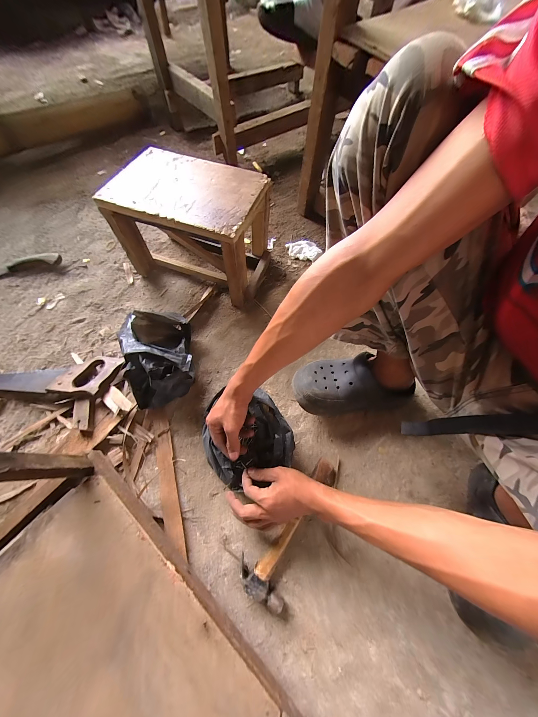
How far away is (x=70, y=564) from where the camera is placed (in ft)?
1.134

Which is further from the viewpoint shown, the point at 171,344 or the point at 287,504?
the point at 171,344

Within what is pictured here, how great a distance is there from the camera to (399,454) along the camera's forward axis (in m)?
0.494

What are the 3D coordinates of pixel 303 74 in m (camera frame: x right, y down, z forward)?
(0.178, -1.446, 1.196)

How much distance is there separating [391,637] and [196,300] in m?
0.780

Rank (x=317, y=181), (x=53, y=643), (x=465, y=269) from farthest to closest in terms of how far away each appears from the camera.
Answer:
(x=317, y=181)
(x=53, y=643)
(x=465, y=269)

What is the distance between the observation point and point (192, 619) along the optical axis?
1.067 ft

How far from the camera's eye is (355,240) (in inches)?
9.49

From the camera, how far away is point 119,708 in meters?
0.291

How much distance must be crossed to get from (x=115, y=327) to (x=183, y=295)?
7.73 inches

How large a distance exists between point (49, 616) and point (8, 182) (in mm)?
1209

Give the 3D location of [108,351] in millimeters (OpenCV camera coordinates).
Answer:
(-403, -19, 591)

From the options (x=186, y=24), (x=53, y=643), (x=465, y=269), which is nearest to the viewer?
(x=465, y=269)

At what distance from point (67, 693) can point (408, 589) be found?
19.85 inches

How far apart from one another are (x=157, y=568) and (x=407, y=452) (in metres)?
0.493

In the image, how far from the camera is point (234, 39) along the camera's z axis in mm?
1458

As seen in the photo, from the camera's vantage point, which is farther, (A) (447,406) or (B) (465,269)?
(A) (447,406)

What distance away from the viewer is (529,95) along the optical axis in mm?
142

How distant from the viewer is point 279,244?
748 mm

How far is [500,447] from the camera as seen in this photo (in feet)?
0.953

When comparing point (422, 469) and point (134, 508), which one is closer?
point (134, 508)

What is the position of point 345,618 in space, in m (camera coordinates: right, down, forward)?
(0.125, 0.424, 0.384)

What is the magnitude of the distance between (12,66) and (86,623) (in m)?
1.977
